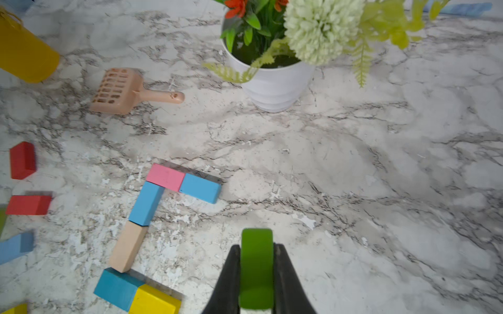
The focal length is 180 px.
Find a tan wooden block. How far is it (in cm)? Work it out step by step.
Position in the image: (126, 249)
Edge pixels: (117, 241), (138, 251)
Size in the image = √((138 − 117)² + (251 − 241)²) = 23 px
True size ≈ 3.3 cm
Distance = focal length × true size / size in the image = 180 × 3.3 / 23 = 25.8 cm
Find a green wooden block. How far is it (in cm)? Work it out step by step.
Position in the image: (257, 245)
Edge pixels: (240, 268), (273, 268)
Size in the image = 273 − 240 = 33 px
True size ≈ 1.4 cm
Distance = focal length × true size / size in the image = 180 × 1.4 / 33 = 7.6 cm
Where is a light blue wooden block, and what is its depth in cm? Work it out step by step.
Position in the image: (151, 193)
Edge pixels: (136, 200), (156, 208)
Size in the image = √((156 − 136)² + (208 − 200)²) = 22 px
True size ≈ 3.3 cm
Distance = focal length × true size / size in the image = 180 × 3.3 / 22 = 27.0 cm
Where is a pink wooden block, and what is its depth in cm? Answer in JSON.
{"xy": [163, 175], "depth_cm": 27.7}
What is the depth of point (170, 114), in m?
0.327
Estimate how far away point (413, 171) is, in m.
0.253
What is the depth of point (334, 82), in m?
0.307
